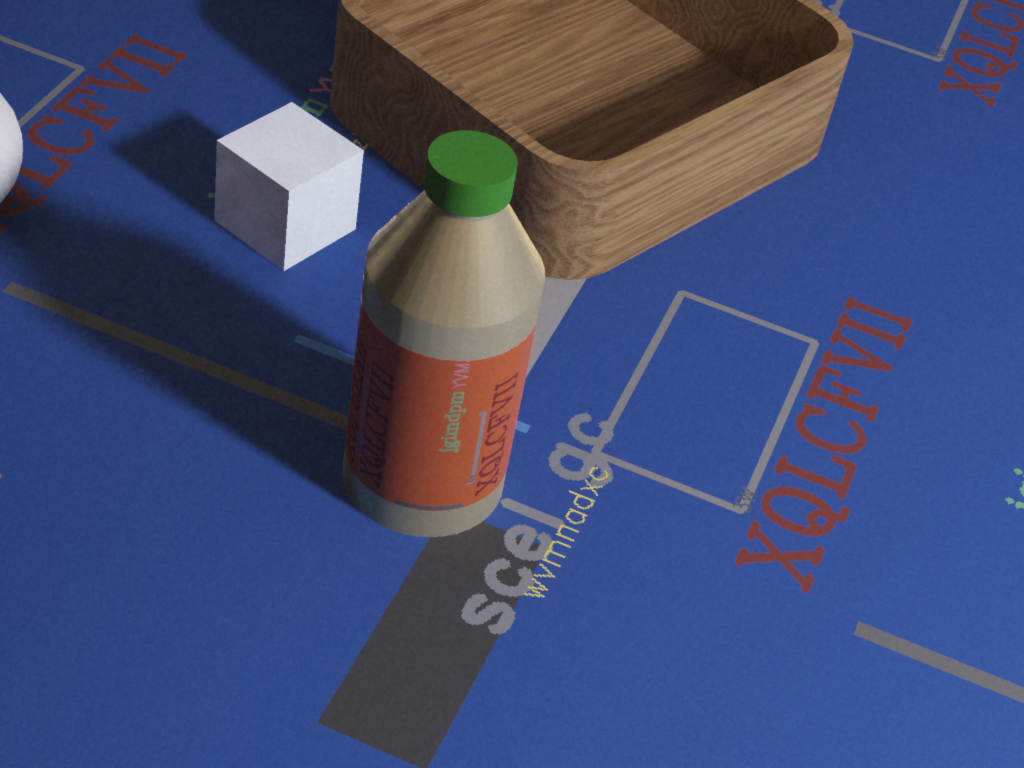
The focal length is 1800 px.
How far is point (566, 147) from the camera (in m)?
0.87
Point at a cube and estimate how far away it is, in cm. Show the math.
Position in the image: (287, 185)
Opposite edges: (222, 137), (351, 230)
Apparent size = √((351 - 222)² + (230 - 137)²) = 159 px
Physical size ≈ 7.1 cm
Depth = focal length × physical size / apparent size = 1800 × 7.1 / 159 = 80.4 cm
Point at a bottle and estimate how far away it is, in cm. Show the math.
Position in the image: (443, 345)
Opposite edges: (359, 316), (530, 350)
Apparent size = √((530 - 359)² + (350 - 316)²) = 174 px
Physical size ≈ 6.2 cm
Depth = focal length × physical size / apparent size = 1800 × 6.2 / 174 = 64.1 cm
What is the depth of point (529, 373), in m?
0.76
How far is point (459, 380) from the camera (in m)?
0.63
